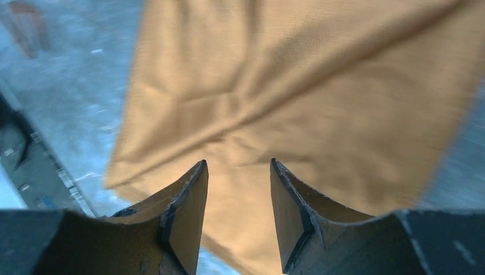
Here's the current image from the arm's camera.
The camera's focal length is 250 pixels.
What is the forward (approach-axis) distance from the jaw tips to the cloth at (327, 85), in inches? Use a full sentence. In the pointing direction, the distance still to close between the jaws and the cloth at (327, 85) is 1.9 in.
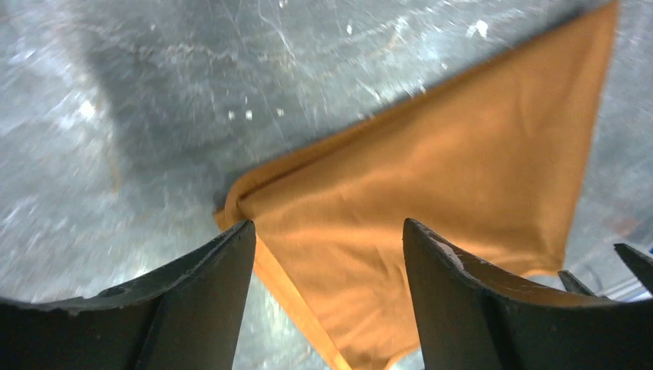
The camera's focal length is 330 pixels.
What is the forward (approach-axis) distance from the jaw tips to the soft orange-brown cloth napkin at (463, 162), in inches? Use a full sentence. In the pointing direction, the distance still to close between the jaws and the soft orange-brown cloth napkin at (463, 162) is 2.5 in.
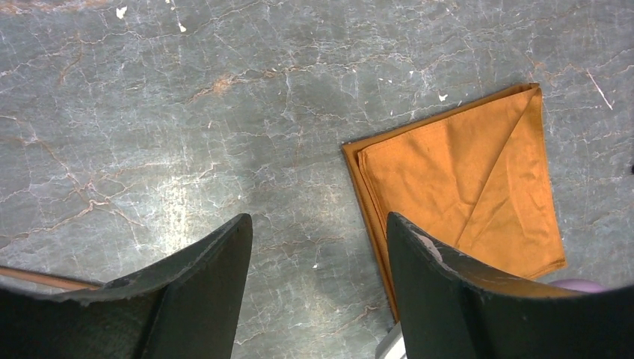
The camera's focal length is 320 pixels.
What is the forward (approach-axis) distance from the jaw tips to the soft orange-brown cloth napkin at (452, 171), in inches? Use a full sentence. In the pointing direction, the distance still to close between the jaws and the soft orange-brown cloth napkin at (452, 171) is 6.1 in.
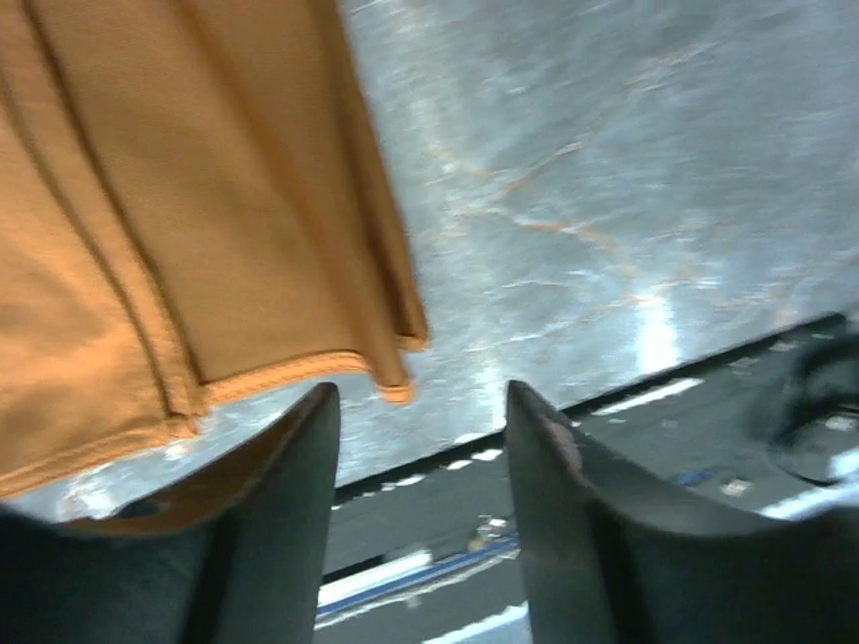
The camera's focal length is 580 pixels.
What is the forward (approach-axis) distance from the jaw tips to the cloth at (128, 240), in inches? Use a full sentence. In the pointing direction, the distance still to close between the jaws and the cloth at (128, 240) is 1.5 in.
